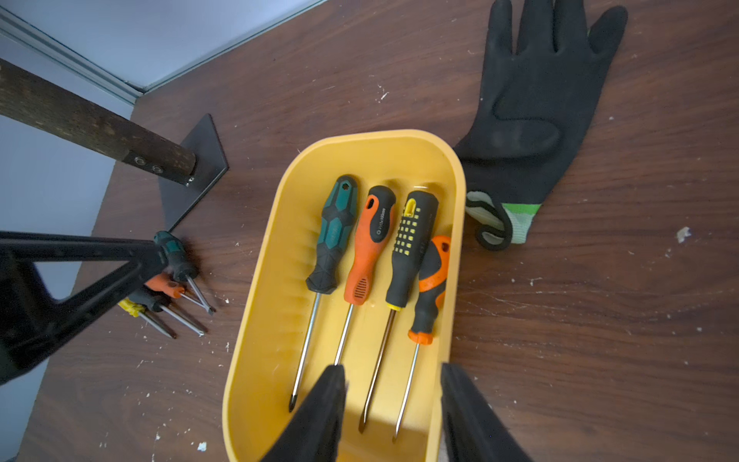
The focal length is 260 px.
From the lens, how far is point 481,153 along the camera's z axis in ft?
0.708

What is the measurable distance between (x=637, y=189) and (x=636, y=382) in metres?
0.120

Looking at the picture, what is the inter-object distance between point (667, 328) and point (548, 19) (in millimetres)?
239

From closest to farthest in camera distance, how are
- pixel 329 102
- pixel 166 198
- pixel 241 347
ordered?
pixel 241 347 < pixel 329 102 < pixel 166 198

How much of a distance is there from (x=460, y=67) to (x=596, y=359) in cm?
26.5

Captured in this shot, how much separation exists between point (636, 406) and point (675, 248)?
97 millimetres

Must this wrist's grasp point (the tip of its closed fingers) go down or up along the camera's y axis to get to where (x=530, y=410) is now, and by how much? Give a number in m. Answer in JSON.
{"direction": "down", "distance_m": 0.062}

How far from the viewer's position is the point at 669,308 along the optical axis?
161 millimetres

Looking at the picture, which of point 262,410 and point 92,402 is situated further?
point 92,402

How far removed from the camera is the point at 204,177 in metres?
0.413

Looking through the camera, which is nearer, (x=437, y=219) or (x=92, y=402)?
(x=437, y=219)

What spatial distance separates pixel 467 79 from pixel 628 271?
0.207 m

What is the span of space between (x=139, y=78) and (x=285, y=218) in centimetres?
68.5

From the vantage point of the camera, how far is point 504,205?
0.203 m

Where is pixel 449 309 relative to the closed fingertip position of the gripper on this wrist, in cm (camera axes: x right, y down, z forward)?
(3.5, -0.9, 5.7)

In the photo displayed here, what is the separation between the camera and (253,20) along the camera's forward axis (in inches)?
17.95

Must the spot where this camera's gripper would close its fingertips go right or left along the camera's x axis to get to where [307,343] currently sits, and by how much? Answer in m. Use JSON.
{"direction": "left", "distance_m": 0.075}

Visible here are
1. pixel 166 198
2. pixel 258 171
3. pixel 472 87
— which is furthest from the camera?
pixel 166 198

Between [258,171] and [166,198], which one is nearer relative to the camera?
[258,171]

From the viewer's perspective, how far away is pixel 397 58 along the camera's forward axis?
0.310 meters

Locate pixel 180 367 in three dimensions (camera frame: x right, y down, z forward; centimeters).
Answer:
(-25.9, 16.2, 33.1)

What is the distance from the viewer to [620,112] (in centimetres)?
19.8

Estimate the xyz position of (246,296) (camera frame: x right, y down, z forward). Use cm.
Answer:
(-16.6, 7.3, 31.5)

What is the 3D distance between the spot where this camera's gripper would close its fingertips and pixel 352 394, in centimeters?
15.7

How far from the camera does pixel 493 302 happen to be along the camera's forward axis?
0.662 feet

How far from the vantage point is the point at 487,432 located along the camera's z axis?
6.2cm

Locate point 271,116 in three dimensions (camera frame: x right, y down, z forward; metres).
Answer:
(-0.166, -0.164, 0.388)
